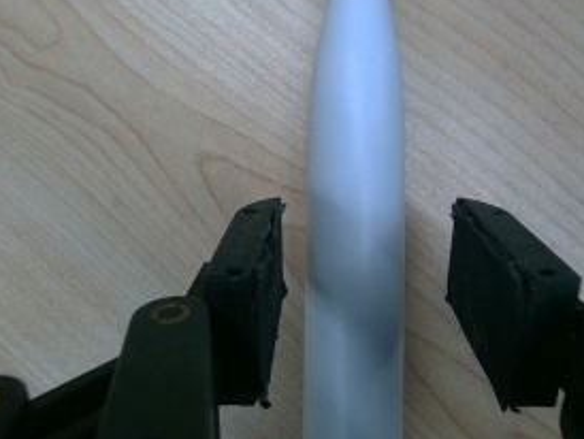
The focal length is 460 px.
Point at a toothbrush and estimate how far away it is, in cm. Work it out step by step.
Position in the image: (354, 278)
Edges: (309, 204), (403, 205)
Span in the image = sqrt((403 - 309)**2 + (205 - 204)**2) = 94 px
Real span ~ 2.3 cm
Depth = focal length * real span / span in the image = 460 * 2.3 / 94 = 11.3 cm
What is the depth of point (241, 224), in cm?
8.7
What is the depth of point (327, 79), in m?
0.112
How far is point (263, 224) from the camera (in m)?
0.087
